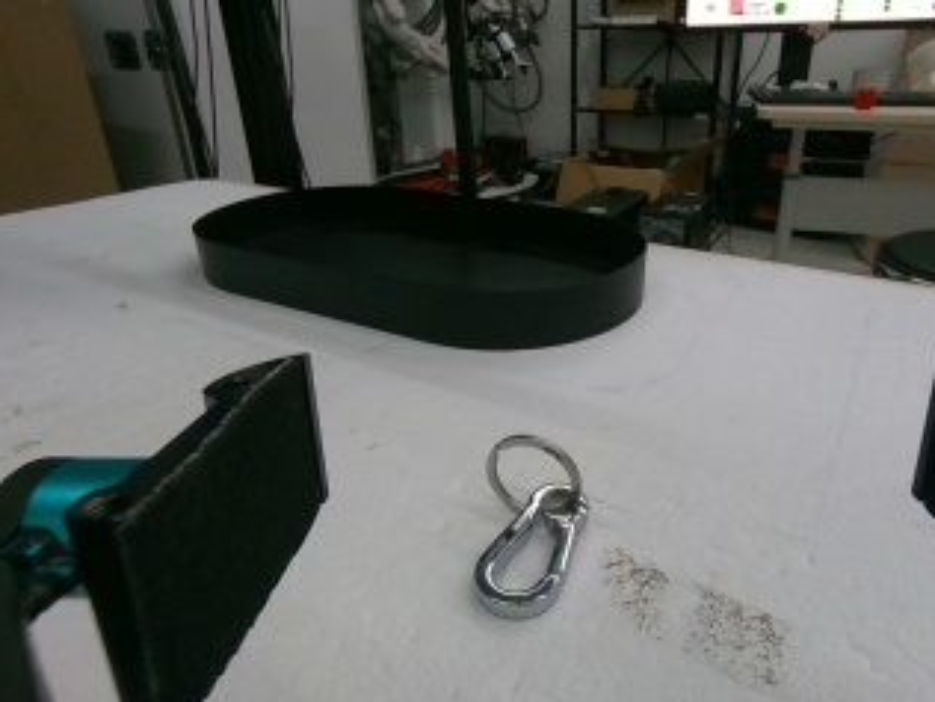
Which is closer to where the photo was taken from, the black oval tray seen at (x=492, y=273) or the carabiner seen at (x=557, y=507)?

the carabiner

How far is it from the carabiner seen at (x=557, y=507) over to the black oval tray seen at (x=492, y=273)? Use cm.

23.0 cm

The carabiner seen at (x=557, y=507): how wide? Use cm.

2.0 cm

